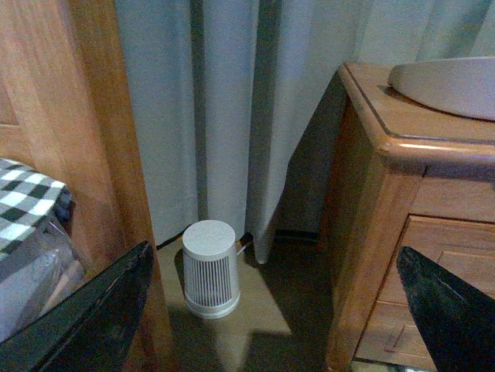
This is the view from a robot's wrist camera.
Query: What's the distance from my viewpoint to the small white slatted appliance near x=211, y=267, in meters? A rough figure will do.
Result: 0.67 m.
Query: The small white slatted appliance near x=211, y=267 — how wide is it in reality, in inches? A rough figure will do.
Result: 5 in.
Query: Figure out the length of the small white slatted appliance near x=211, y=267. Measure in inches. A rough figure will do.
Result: 9 in.
